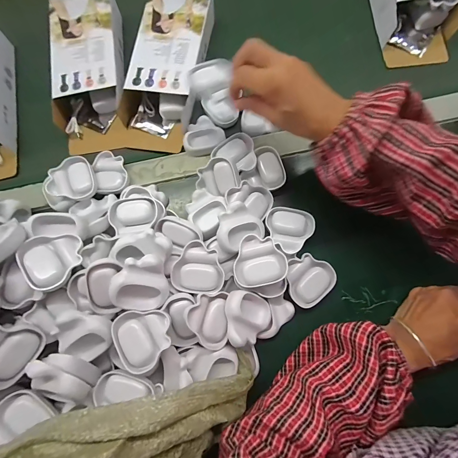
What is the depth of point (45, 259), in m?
0.284
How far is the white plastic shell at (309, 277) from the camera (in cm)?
34.0
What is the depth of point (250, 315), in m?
0.301
